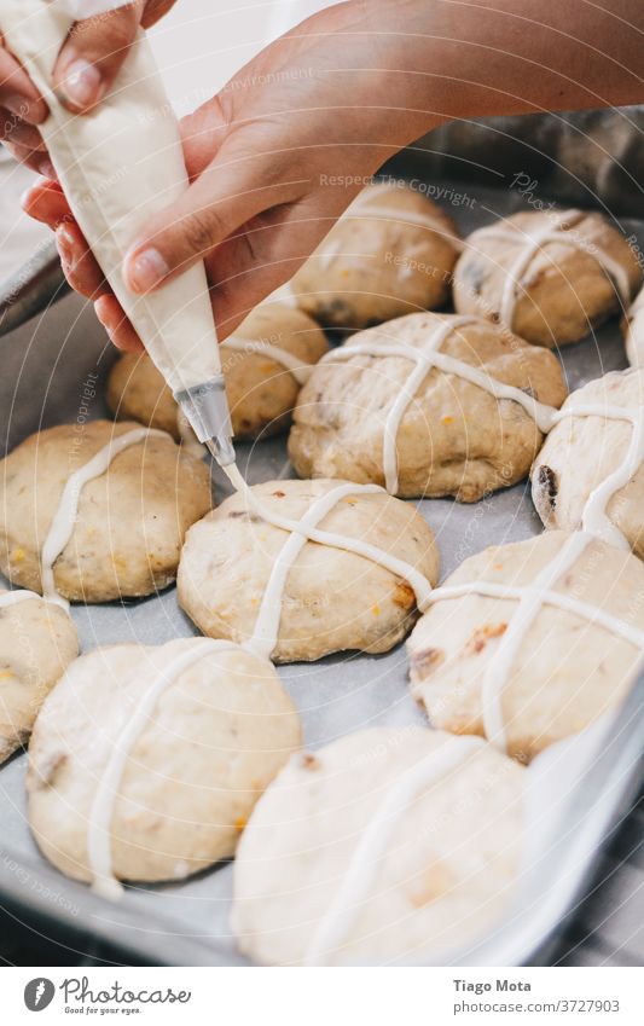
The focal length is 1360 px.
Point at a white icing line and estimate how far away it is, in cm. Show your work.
Location: (119, 766)
Opposite edges: (92, 887), (196, 638)
Span in pixels = √((196 − 92)² + (887 − 638)²) = 270 px
Real span ≈ 7.2 cm
Distance = focal length × real span / span in pixels = 1360 × 7.2 / 270 = 36.3 cm
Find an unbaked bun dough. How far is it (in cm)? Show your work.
Location: (379, 851)
Opposite edges: (232, 916), (522, 788)
Span in pixels = √((522 − 232)² + (916 − 788)²) = 317 px
Real span ≈ 7.9 cm
Distance = focal length × real span / span in pixels = 1360 × 7.9 / 317 = 33.9 cm
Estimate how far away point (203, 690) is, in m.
0.376
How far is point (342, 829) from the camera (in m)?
0.344
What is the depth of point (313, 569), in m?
0.412
